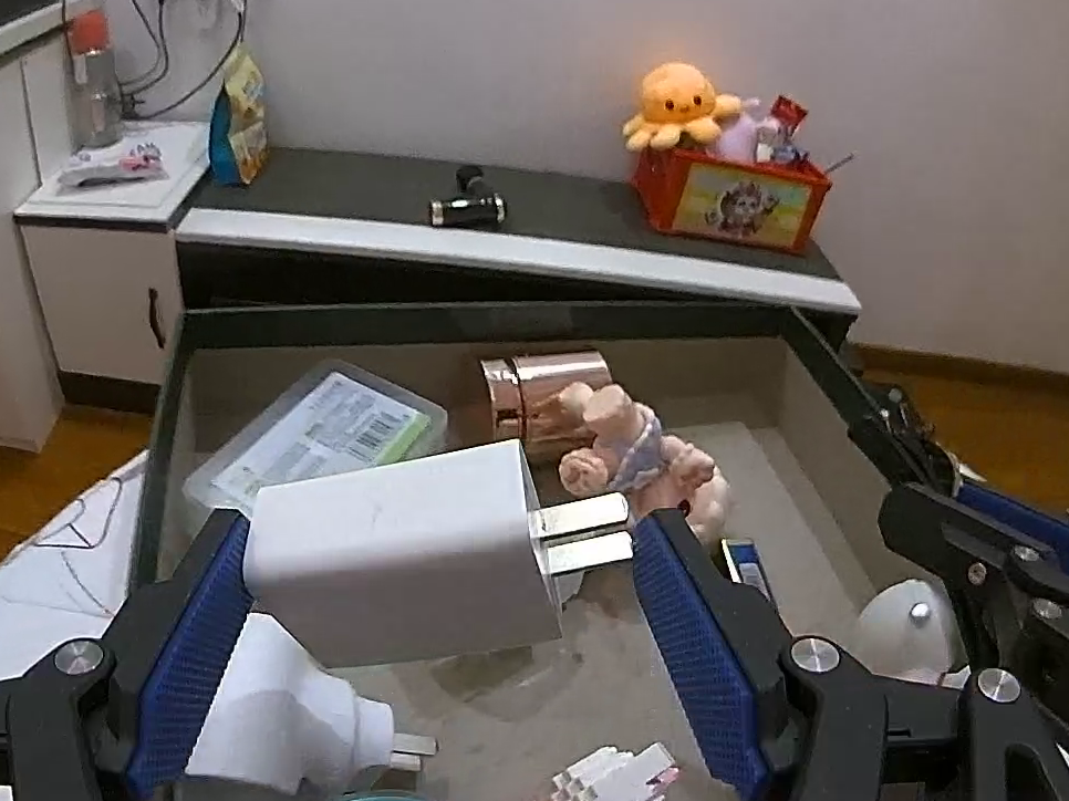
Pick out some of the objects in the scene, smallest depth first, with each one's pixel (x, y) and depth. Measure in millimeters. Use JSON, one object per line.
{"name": "baby doll figurine", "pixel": [631, 455], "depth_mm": 220}
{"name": "clear plastic box", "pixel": [339, 416], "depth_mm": 246}
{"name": "rose gold cylinder", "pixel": [523, 391], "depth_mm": 253}
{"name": "orange octopus plush", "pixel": [676, 100], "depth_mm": 1062}
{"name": "red toy box", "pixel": [681, 190], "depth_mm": 1112}

